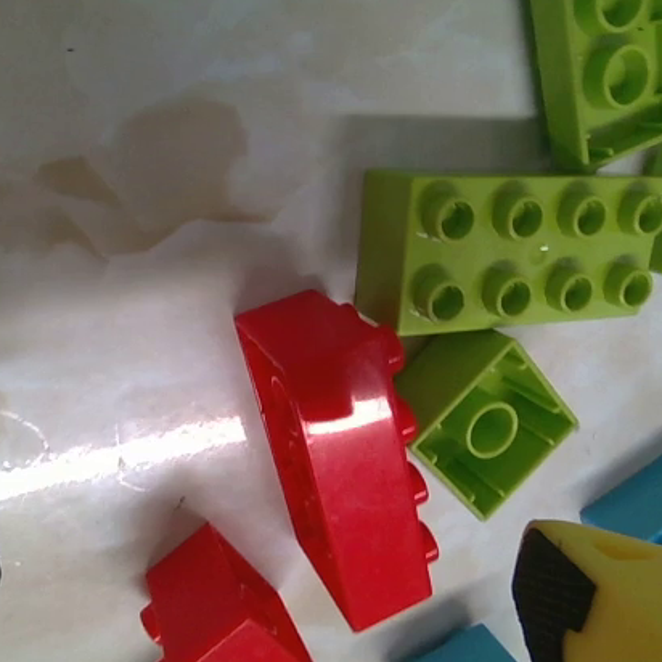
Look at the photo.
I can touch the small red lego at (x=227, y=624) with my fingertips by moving 5 millimeters left, 35 millimeters down and 14 millimeters forward.
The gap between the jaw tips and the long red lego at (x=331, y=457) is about 27 millimeters.
